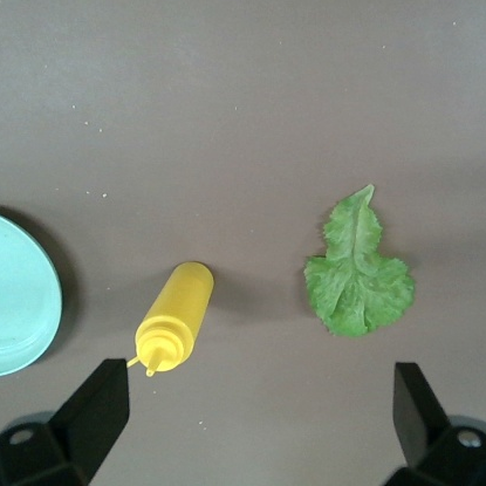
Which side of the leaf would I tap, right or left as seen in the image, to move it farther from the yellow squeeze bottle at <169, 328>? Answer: left
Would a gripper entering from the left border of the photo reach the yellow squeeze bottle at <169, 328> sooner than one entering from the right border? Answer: yes
